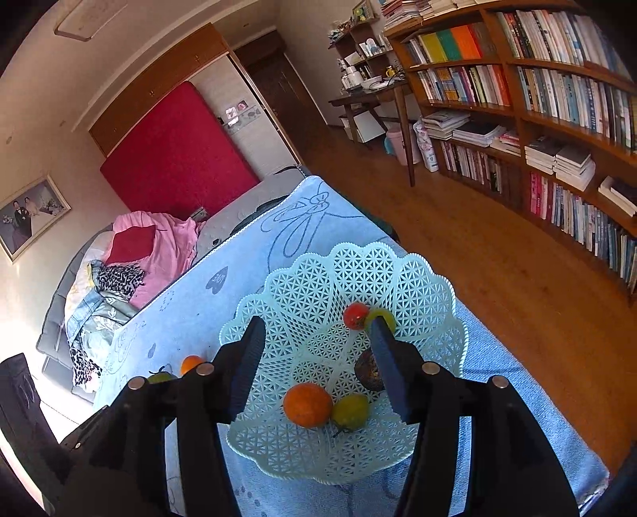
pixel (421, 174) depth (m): 1.7
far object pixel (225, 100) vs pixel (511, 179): pixel (225, 100)
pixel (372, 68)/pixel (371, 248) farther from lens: pixel (372, 68)
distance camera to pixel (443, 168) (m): 1.6
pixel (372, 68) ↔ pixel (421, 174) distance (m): 1.0
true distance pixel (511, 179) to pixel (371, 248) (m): 1.3
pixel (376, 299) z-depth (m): 0.2
